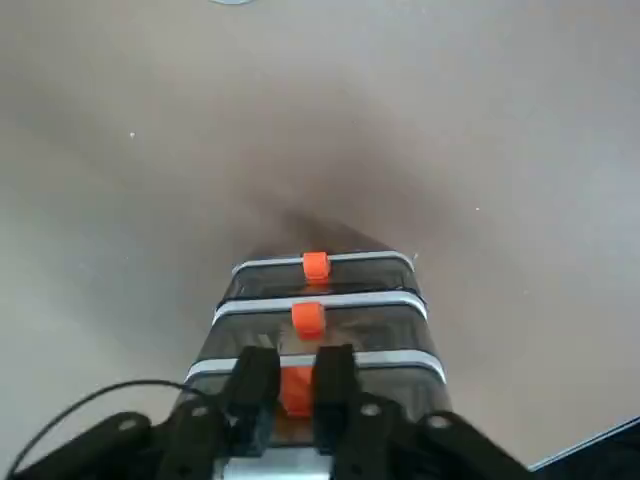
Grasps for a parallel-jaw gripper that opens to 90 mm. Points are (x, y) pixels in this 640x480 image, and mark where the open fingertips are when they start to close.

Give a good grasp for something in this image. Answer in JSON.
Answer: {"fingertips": [[72, 389], [94, 407]]}

